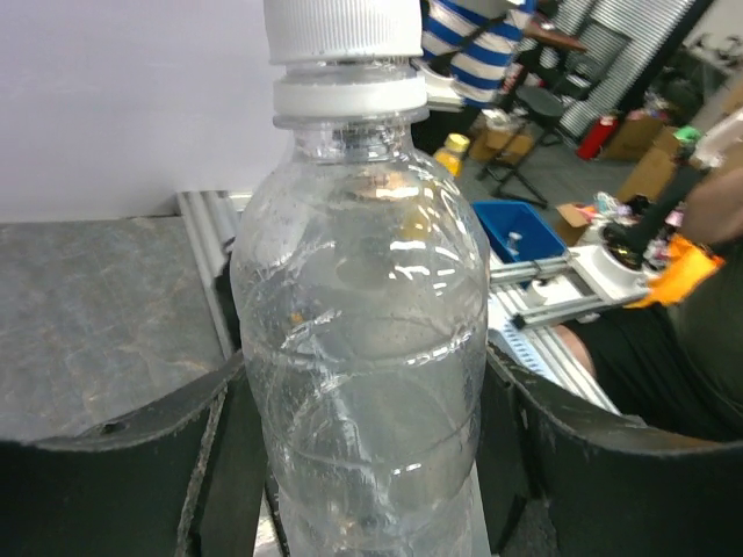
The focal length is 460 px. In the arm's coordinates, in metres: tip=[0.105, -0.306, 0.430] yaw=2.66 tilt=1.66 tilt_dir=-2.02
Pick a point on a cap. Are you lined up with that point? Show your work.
Cap: at (308, 29)
Where the gripper would land if it went straight down: (373, 336)
Error right in the image ≈ -0.037 m
Error up in the image ≈ -0.006 m (measured in the arm's xy plane; from this camera angle, the point appears above the landing spot)
Image right, in the arm's axes = (cos(yaw), sin(yaw)) = (cos(2.66), sin(2.66)) = (-0.886, 0.463)
Image up, in the arm's axes = (-sin(yaw), cos(yaw)) = (-0.463, -0.886)
Move = error right · image right + error up · image up = -0.037 · (-0.886, 0.463) + (-0.006) · (-0.463, -0.886) = (0.036, -0.012) m
Target = tip + move = (0.105, -0.306) + (0.036, -0.012) = (0.141, -0.318) m
Distance to move = √(0.036² + (-0.012)²) = 0.038 m
Lined up (within 0.02 m)? 0.038 ≥ 0.02, so no
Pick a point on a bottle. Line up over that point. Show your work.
Bottle: at (365, 319)
Where the gripper would land if it went straight down: (373, 336)
Error right in the image ≈ -0.015 m
Error up in the image ≈ -0.036 m (measured in the arm's xy plane; from this camera angle, the point appears above the landing spot)
Image right, in the arm's axes = (cos(yaw), sin(yaw)) = (cos(2.66), sin(2.66)) = (-0.886, 0.463)
Image up, in the arm's axes = (-sin(yaw), cos(yaw)) = (-0.463, -0.886)
Move = error right · image right + error up · image up = -0.015 · (-0.886, 0.463) + (-0.036) · (-0.463, -0.886) = (0.030, 0.025) m
Target = tip + move = (0.105, -0.306) + (0.030, 0.025) = (0.135, -0.281) m
Distance to move = √(0.030² + 0.025²) = 0.039 m
Lined up before moving (within 0.02 m)? 0.039 ≥ 0.02, so no
